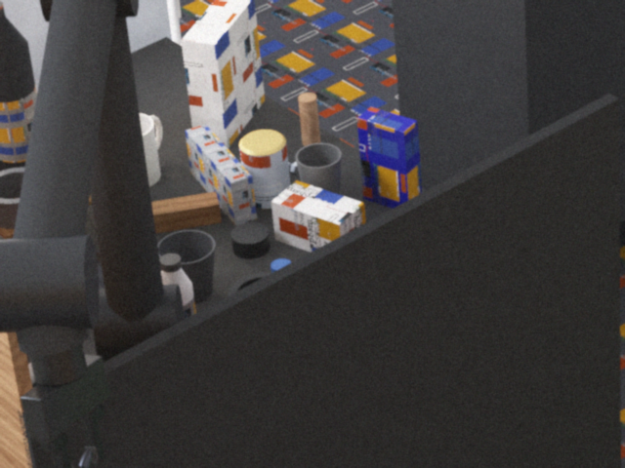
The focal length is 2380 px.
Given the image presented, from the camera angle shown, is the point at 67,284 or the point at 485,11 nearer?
the point at 67,284

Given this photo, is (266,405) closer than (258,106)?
Yes

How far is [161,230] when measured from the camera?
12.343 feet

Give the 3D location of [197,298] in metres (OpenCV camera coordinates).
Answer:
(-0.173, 0.098, 3.594)

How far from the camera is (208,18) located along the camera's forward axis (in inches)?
153.94

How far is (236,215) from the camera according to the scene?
12.316 ft

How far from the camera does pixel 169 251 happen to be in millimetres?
3612

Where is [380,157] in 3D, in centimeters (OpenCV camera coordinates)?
(10.6, -12.0, 372.5)

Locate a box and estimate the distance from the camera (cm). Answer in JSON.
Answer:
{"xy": [221, 175], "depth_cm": 375.0}

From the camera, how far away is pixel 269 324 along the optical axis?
10.038 feet

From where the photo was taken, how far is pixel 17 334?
267.4 centimetres

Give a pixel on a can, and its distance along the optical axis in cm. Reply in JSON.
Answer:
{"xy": [266, 165], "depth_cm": 374.2}

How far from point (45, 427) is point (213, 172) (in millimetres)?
1167

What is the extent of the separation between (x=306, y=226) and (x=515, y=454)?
48.0 cm

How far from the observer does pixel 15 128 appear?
3857mm

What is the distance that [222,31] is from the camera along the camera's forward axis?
386.9 cm

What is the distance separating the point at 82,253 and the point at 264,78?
3.23 m

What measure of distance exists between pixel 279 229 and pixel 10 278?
3.677ft

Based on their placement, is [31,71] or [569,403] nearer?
[569,403]
